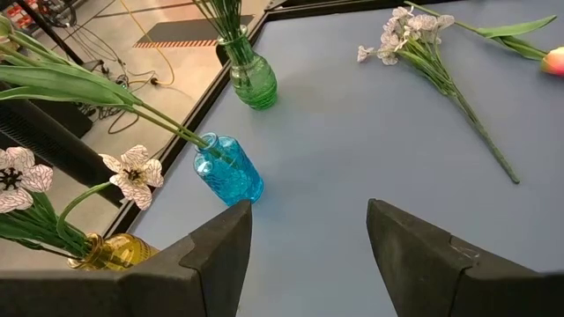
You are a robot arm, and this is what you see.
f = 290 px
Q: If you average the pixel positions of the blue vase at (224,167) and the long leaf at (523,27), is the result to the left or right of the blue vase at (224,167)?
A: right
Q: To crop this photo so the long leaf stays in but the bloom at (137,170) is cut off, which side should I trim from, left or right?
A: left
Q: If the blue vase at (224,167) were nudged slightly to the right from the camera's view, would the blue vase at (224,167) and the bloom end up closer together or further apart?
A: further apart
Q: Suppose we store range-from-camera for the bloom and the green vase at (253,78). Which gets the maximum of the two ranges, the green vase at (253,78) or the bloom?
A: the green vase
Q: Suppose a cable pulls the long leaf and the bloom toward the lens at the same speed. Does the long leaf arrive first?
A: no
